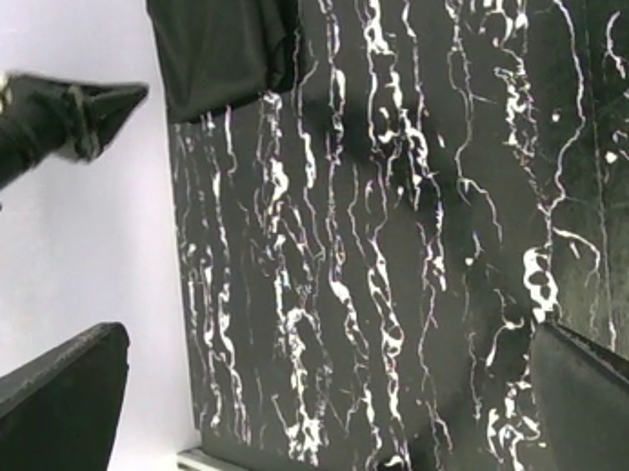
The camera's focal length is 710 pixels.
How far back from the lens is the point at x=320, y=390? approximately 0.695 meters
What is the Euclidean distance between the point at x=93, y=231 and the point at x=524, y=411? approximately 0.594 meters
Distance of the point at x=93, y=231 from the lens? approximately 0.897 meters
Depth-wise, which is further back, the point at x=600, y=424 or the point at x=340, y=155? the point at x=340, y=155
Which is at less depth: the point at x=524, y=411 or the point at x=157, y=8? the point at x=524, y=411
